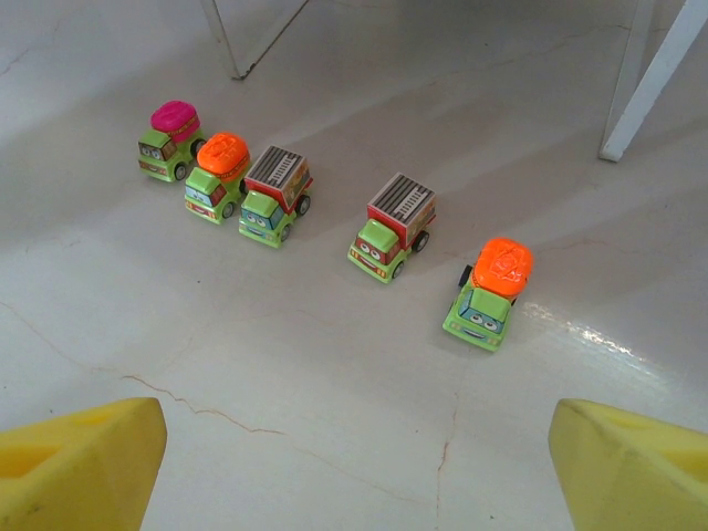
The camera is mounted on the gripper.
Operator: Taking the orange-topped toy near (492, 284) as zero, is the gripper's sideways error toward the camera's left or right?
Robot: Left.
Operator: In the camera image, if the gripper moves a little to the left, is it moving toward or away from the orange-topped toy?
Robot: Away from.
